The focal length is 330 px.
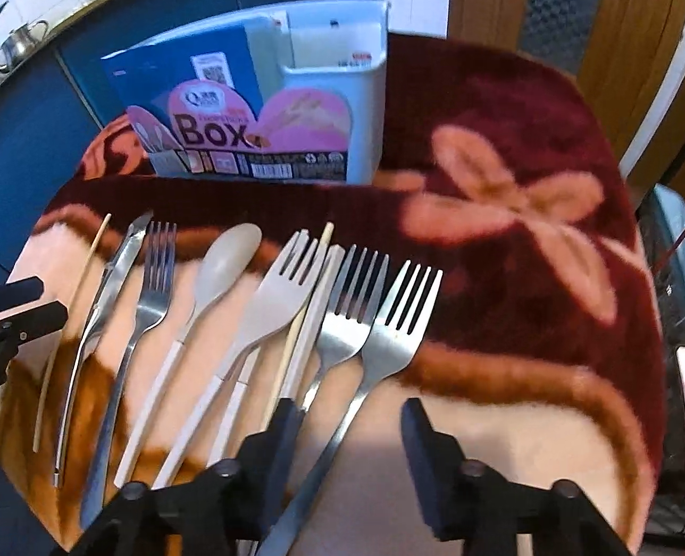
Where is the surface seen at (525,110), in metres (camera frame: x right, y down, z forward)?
(0.162, -0.159, 0.234)

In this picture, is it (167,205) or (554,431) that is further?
(167,205)

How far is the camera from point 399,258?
0.545 feet

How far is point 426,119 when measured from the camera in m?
0.229

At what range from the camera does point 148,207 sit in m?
0.211

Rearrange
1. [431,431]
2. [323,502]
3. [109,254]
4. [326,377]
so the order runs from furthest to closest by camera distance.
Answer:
1. [109,254]
2. [326,377]
3. [323,502]
4. [431,431]

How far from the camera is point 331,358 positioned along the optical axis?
14.3 cm

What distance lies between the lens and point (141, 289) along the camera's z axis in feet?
0.569

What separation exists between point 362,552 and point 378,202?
0.179m

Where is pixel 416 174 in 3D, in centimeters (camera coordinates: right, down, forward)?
(5.2, -7.5, 22.1)

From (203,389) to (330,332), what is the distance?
69mm

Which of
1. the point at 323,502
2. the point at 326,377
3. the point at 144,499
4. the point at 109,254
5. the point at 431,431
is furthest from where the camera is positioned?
the point at 109,254

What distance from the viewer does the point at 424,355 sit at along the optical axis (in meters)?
0.140

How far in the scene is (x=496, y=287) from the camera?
15.3 centimetres

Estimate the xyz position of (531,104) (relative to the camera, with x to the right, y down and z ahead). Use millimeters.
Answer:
(174, -171, 239)

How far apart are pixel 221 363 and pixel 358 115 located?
0.481 ft

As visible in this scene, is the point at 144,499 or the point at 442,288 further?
the point at 442,288

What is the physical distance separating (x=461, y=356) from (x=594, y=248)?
121 mm

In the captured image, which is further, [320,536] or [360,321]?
[360,321]

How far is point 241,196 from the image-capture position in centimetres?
20.1

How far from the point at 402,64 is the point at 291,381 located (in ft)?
1.057

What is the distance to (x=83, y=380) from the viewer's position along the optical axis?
150 millimetres

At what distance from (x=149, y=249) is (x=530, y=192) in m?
0.262
